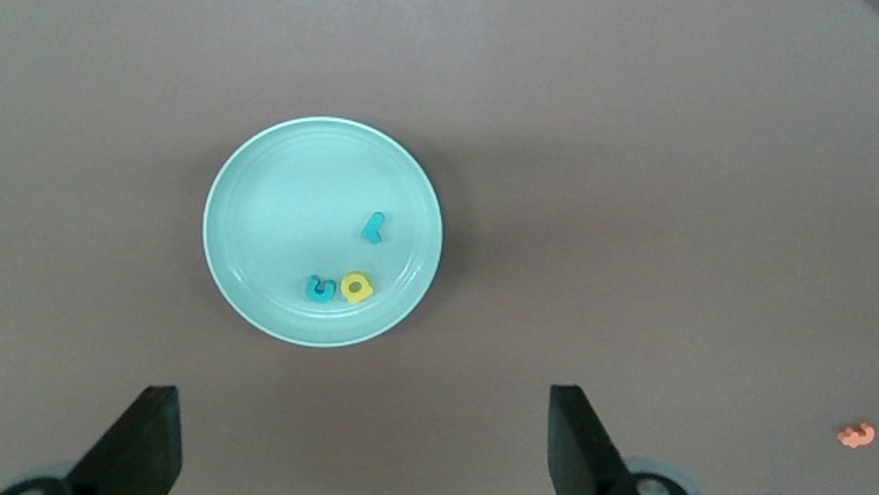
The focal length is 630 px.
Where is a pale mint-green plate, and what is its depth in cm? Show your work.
Position in the image: (294, 199)
Edges: (204, 232), (441, 232)
Span in pixels = 441 − 204 = 237 px
Physical span ≈ 19.7 cm
Distance = focal length × physical span ÷ span in pixels = 630 × 19.7 ÷ 237 = 52.4 cm
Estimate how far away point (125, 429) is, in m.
0.126
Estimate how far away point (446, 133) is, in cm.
53.4
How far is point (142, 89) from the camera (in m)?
0.519
